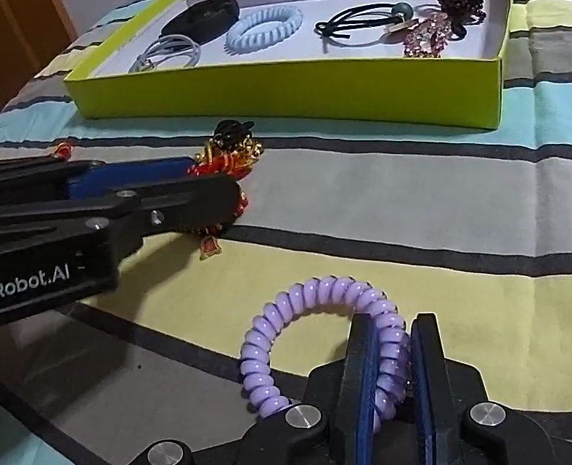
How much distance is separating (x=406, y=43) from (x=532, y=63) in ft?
0.223

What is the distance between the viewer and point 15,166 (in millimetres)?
157

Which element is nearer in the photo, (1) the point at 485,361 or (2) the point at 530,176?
(1) the point at 485,361

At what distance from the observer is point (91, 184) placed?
16.5cm

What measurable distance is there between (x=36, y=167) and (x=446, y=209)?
0.530 feet

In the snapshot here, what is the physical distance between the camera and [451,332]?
12.2 cm

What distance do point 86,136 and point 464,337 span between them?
0.265 m

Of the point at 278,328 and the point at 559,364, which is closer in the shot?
the point at 559,364

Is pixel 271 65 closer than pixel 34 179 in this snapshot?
No

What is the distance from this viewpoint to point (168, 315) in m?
0.160

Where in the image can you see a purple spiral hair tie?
(313, 303)

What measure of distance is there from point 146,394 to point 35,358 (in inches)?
2.67

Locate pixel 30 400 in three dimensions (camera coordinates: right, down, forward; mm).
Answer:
(-110, 68, 154)

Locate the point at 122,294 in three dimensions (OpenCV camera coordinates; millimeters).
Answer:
(-68, 25, 175)

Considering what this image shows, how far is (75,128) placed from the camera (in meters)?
0.290

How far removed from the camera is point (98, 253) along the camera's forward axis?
105 mm

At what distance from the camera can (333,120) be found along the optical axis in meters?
0.202

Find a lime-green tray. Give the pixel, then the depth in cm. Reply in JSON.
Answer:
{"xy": [291, 96], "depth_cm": 19.9}

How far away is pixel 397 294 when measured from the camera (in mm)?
136
